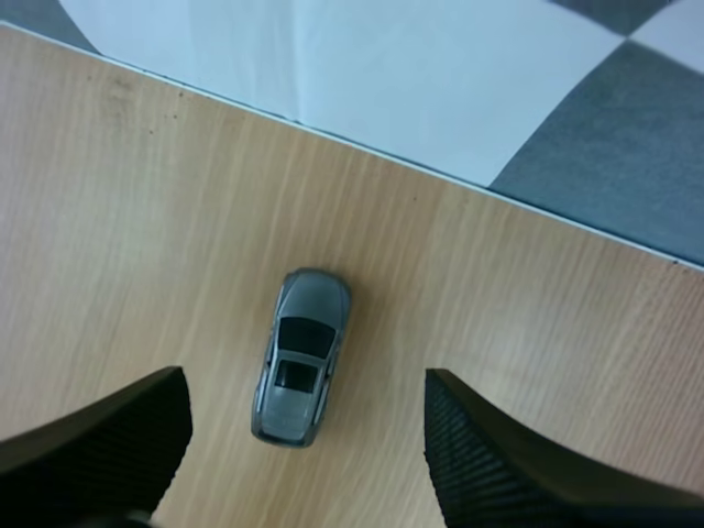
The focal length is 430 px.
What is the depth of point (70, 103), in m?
0.16
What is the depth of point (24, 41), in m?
0.16
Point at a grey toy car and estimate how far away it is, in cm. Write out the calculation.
Position in the image: (311, 312)
Edge pixels: (279, 445), (321, 270)
Size in pixels = sqrt((321 - 279)**2 + (445 - 270)**2) = 180 px
True size ~ 6.6 cm
Distance = focal length * true size / size in pixels = 430 * 6.6 / 180 = 15.8 cm
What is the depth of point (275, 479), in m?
0.17
